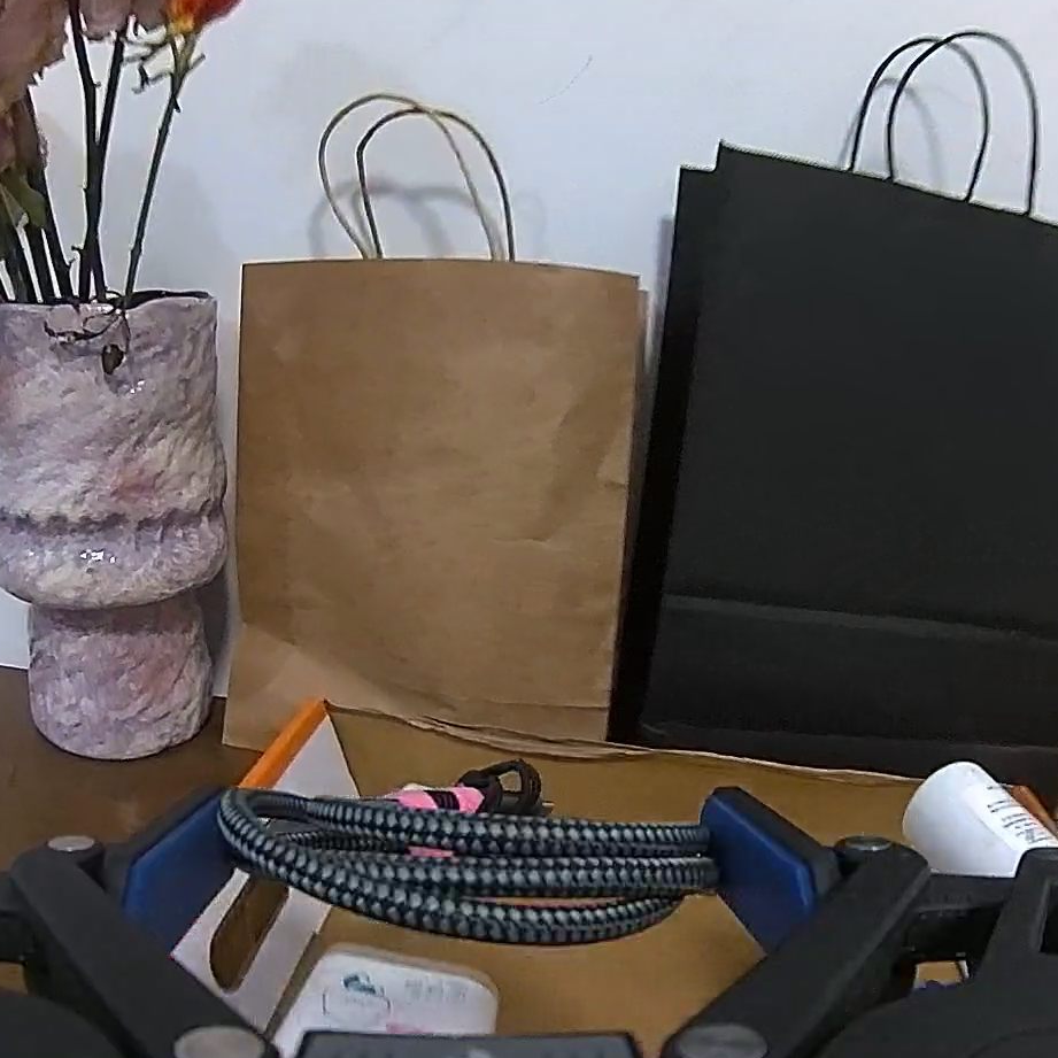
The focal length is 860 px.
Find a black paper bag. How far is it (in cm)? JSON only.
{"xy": [914, 393], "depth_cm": 34.1}
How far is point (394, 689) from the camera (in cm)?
44.3
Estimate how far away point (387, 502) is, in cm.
42.3
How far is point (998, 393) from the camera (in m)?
0.33
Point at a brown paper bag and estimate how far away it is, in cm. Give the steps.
Pixel: (435, 419)
Edge pixels: (239, 418), (629, 432)
Size in pixels = √((629 − 239)² + (432 − 418)²) = 390 px
Real size ≈ 20.3 cm
Depth = focal length × real size / size in pixels = 860 × 20.3 / 390 = 44.8 cm
